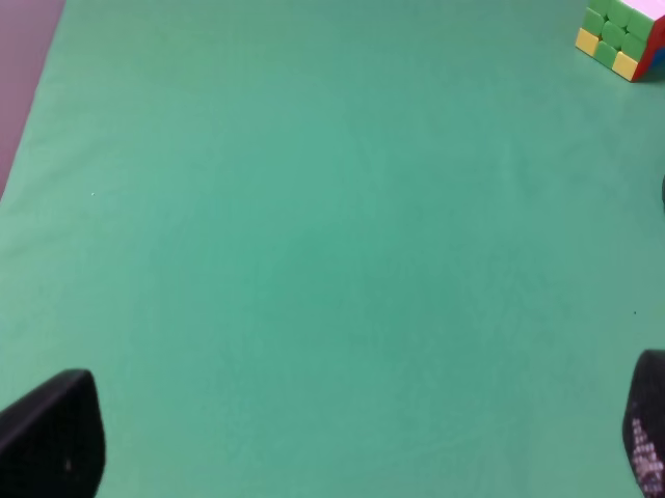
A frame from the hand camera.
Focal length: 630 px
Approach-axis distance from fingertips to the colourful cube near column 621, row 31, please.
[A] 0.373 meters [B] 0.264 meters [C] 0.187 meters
A
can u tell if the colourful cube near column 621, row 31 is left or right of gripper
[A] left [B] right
B
